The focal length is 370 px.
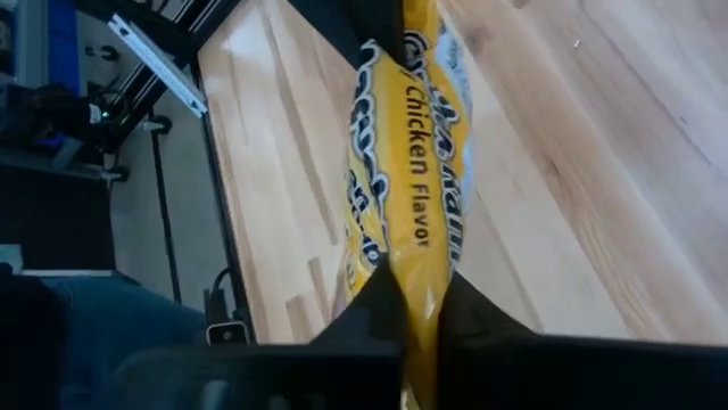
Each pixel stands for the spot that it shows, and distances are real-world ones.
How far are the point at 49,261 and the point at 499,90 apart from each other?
8.022 feet

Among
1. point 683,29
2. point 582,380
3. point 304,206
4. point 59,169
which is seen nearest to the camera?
point 582,380

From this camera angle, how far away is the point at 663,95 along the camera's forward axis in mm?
219

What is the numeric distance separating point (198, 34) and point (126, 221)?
7.204 ft

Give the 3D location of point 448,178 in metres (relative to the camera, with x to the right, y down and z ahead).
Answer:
(0.020, -0.008, 0.096)

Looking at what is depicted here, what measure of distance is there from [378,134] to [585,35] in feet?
0.755

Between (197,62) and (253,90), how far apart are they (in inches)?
6.27

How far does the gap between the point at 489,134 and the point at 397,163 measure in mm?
207

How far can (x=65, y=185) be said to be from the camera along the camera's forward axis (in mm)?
2131

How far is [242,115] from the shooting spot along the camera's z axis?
1.515ft

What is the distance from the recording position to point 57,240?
1979mm

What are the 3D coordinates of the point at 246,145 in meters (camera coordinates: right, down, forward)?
(-0.152, -0.076, 0.450)

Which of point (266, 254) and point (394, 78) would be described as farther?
point (266, 254)

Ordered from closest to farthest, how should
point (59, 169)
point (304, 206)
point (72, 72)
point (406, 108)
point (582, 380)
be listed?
1. point (582, 380)
2. point (406, 108)
3. point (304, 206)
4. point (72, 72)
5. point (59, 169)

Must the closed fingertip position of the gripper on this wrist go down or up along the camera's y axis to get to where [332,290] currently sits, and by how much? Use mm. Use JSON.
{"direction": "down", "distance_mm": 60}

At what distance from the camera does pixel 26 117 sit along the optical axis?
1.755 ft

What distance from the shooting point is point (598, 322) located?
0.732 ft

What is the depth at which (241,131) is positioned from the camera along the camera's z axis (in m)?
0.458

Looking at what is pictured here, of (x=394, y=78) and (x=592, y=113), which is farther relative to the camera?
(x=592, y=113)

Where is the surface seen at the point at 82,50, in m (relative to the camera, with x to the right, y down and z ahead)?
(-1.533, -0.832, 1.927)

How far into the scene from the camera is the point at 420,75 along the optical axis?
10.7 centimetres

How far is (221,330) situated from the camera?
366mm

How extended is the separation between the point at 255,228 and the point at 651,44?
38.4 centimetres

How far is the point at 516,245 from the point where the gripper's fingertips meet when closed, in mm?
174

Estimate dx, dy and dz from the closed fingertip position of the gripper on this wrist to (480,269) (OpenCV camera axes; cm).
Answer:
(7.0, 2.7, 16.0)

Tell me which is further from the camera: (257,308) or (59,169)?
(59,169)

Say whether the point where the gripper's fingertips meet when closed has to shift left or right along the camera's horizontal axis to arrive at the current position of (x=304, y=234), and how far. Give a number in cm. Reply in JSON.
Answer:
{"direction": "left", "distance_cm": 7.8}
